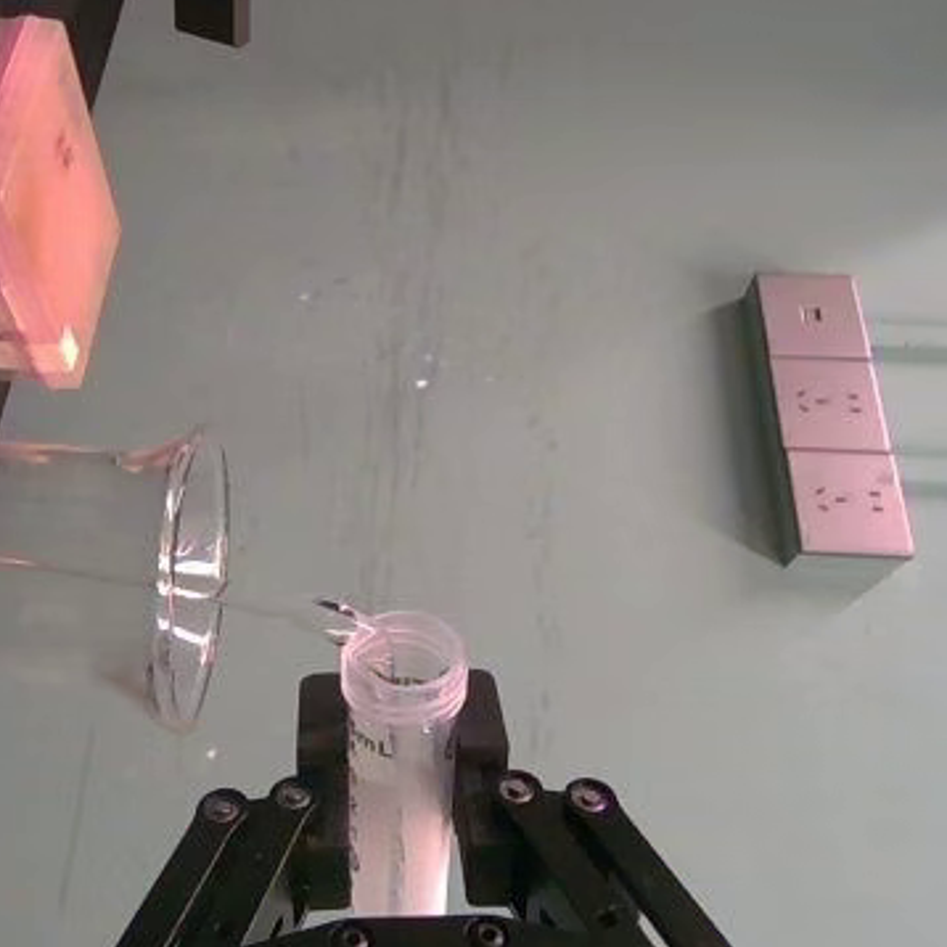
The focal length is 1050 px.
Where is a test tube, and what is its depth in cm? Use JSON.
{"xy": [392, 847], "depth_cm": 15.3}
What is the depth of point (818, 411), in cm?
83.3
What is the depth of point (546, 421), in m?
0.866
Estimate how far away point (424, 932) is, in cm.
10.6
